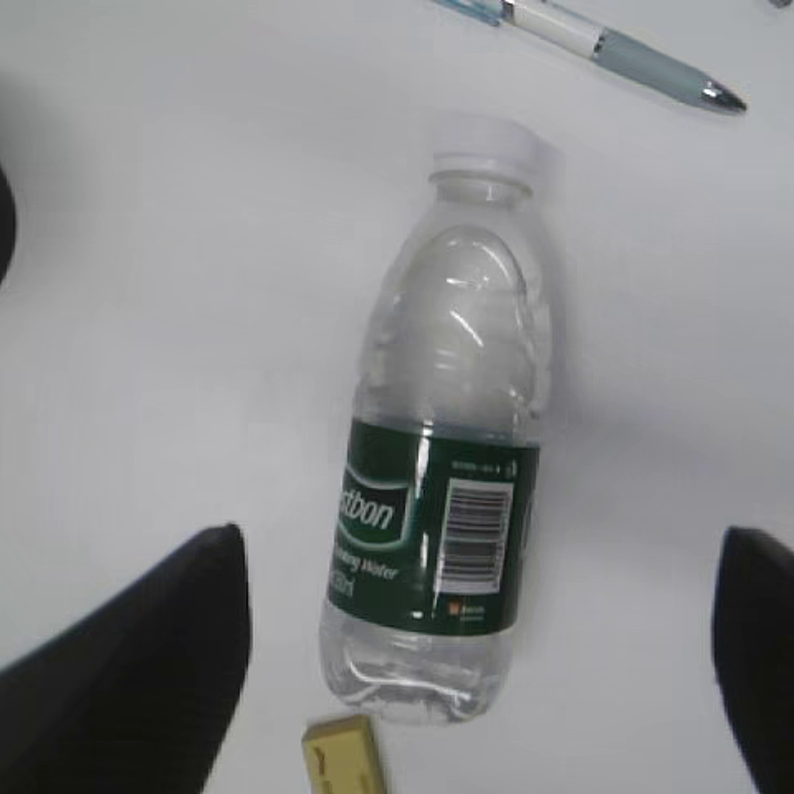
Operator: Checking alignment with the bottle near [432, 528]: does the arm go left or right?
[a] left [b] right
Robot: a
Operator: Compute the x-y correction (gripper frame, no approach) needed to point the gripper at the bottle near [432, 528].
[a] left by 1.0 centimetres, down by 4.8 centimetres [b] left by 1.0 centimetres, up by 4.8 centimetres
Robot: a
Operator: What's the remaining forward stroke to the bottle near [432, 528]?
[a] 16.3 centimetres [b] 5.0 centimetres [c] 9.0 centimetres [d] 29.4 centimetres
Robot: c
